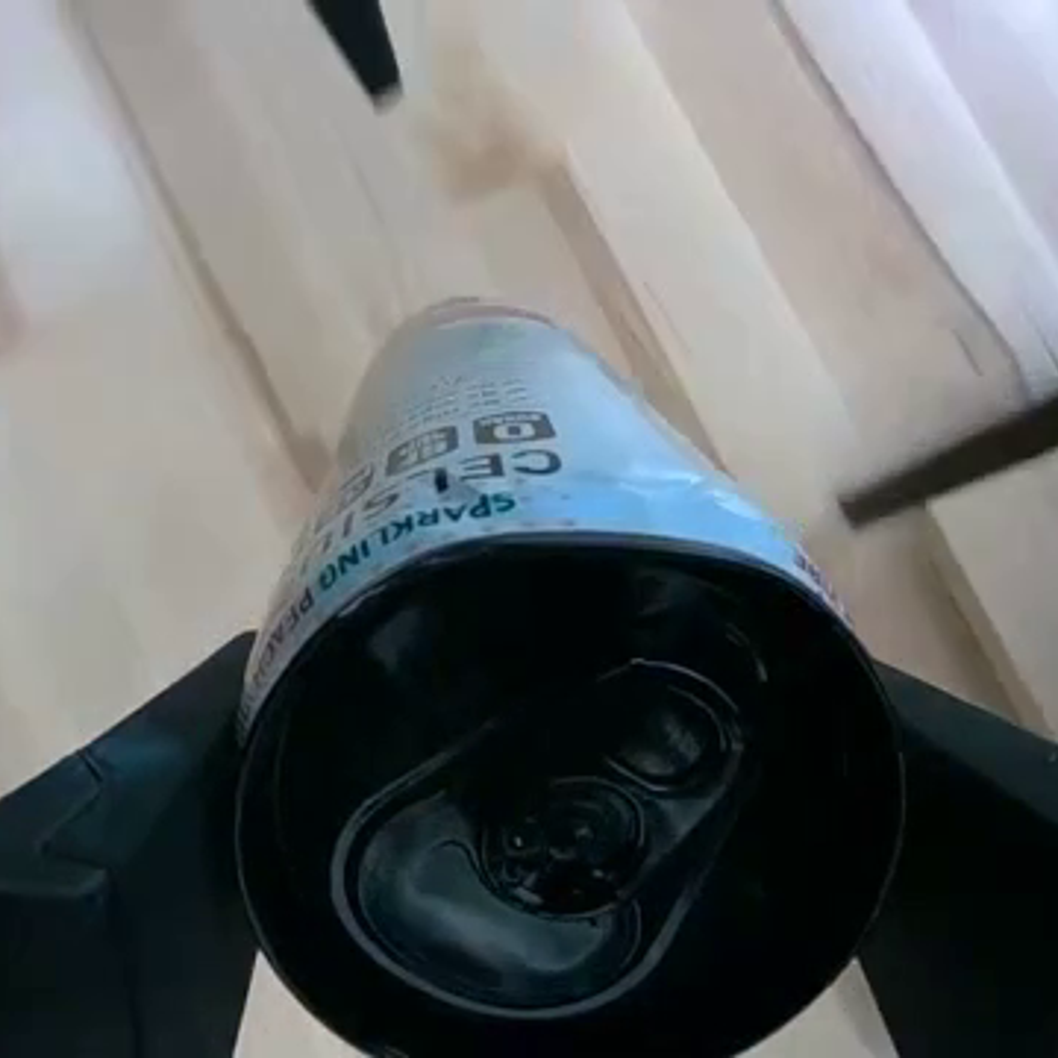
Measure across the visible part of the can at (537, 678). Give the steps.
Actual span ≈ 4.9 cm
Endpoints: (248, 678), (874, 678)
Span in pixels = 874 - 248 = 626 px
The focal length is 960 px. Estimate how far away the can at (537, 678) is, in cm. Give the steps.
Distance = focal length × actual span / span in pixels = 960 × 4.9 / 626 = 7.5 cm
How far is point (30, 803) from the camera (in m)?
0.066
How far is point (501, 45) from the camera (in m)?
0.315
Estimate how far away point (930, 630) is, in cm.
29.0
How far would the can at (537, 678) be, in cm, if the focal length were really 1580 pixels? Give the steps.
Distance = focal length × actual span / span in pixels = 1580 × 4.9 / 626 = 12.4 cm
